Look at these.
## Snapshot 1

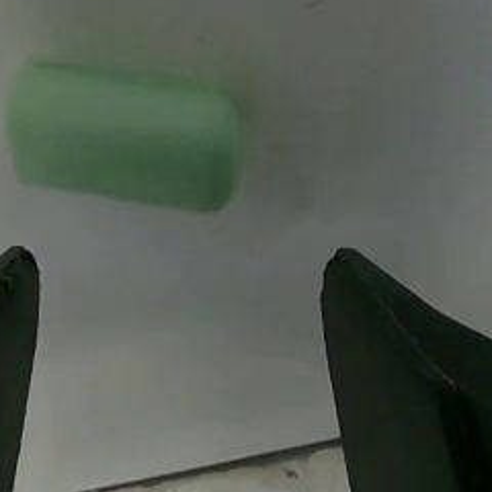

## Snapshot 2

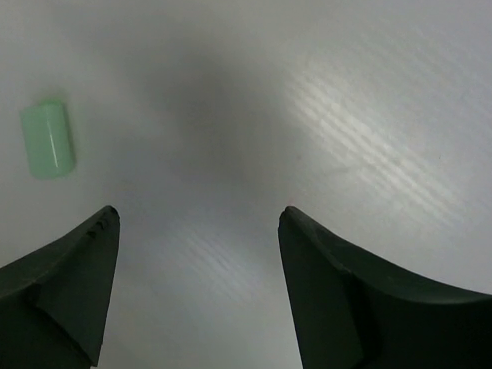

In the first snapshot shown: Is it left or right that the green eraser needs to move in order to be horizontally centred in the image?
Right
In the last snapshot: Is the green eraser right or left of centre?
Left
